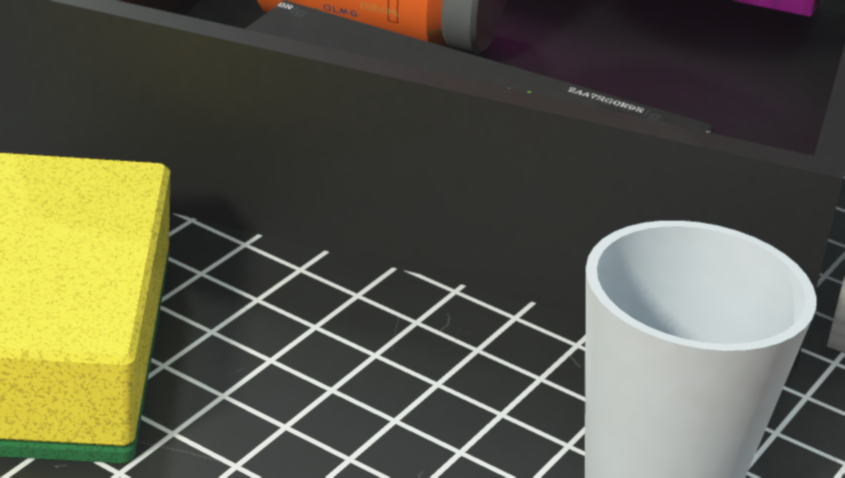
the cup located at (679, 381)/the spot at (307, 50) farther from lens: The spot at (307, 50).
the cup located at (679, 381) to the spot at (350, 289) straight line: 16.7 centimetres.
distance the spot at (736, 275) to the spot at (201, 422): 17.1 centimetres.
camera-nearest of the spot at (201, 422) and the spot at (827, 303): The spot at (201, 422).
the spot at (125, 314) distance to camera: 55.0 centimetres.
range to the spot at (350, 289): 64.2 centimetres.
